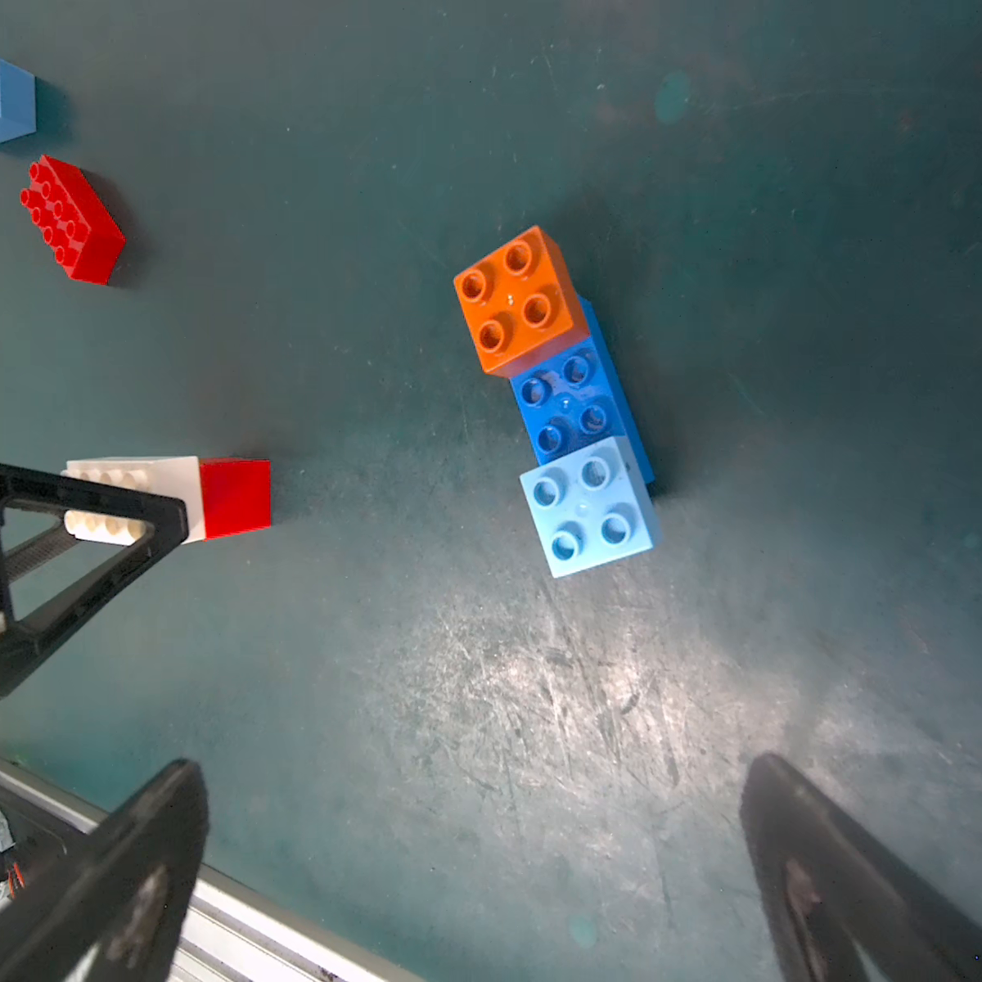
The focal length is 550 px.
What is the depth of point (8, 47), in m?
0.364
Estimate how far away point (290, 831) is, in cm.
28.6
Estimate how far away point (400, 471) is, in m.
0.241
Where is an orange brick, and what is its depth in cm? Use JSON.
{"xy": [515, 299], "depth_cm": 17.1}
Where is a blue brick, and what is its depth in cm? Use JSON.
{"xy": [568, 398], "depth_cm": 18.5}
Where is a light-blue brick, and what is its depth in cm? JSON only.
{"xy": [587, 507], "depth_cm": 16.4}
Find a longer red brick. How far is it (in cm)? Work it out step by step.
Pixel: (72, 219)
Opposite edges: (44, 240), (102, 202)
Apparent size = sqrt((102 - 44)**2 + (240 - 202)**2) = 69 px
Physical size ~ 3.9 cm
Depth = focal length * physical size / apparent size = 550 * 3.9 / 69 = 31.1 cm
